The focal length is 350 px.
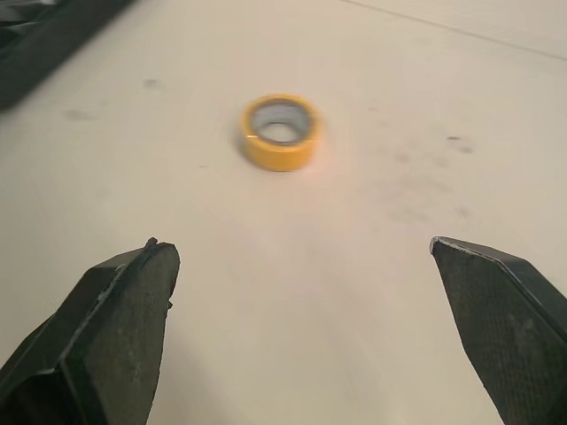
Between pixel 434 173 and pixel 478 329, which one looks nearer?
pixel 478 329

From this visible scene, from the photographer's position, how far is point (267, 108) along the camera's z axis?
0.213 meters

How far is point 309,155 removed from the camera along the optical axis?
0.661ft

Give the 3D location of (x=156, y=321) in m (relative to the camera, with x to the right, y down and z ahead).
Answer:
(-0.030, 0.026, 0.083)

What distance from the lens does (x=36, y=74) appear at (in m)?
0.210

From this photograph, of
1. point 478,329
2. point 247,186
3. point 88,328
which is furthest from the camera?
point 247,186

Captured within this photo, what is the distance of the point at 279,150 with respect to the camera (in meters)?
0.193

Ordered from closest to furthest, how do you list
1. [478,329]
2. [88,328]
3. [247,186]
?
[88,328] < [478,329] < [247,186]

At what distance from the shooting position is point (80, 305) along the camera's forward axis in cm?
6.1

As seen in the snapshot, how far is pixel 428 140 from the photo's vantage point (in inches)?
8.79

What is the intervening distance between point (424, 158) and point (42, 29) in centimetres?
25.1

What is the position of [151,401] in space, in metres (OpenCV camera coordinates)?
(-0.029, 0.041, 0.076)

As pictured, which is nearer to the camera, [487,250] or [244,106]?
[487,250]

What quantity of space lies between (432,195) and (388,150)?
3.9 cm

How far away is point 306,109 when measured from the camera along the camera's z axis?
8.18 inches

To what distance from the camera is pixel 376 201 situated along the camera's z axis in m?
0.197

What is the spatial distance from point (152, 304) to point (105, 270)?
0.60 inches

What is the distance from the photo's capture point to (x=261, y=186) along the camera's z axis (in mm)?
199

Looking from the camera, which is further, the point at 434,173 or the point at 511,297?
the point at 434,173

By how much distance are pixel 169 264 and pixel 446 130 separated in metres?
0.204

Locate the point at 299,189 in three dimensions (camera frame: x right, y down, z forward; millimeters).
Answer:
(9, -14, 199)

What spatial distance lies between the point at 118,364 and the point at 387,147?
0.195 meters

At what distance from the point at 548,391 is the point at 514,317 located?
0.042 feet
